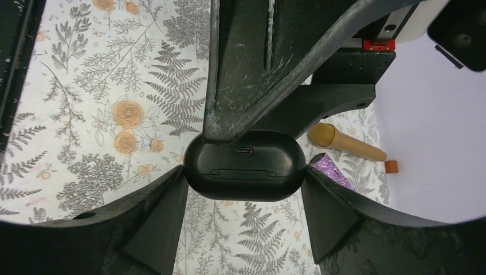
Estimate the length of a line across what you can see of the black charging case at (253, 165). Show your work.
Actual size ≈ 6.4 cm
Endpoints: (184, 163), (305, 167)
Size in the image = √((305 − 184)² + (167 − 163)²) = 121 px
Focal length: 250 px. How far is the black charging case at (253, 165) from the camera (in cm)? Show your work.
Depth = focal length × actual size ÷ size in the image = 250 × 6.4 ÷ 121 = 13.2 cm
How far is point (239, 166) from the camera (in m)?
0.126
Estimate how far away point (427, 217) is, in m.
0.539
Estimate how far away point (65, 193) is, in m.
0.279
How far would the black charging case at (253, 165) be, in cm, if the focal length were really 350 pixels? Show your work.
Depth = focal length × actual size ÷ size in the image = 350 × 6.4 ÷ 121 = 18.5 cm
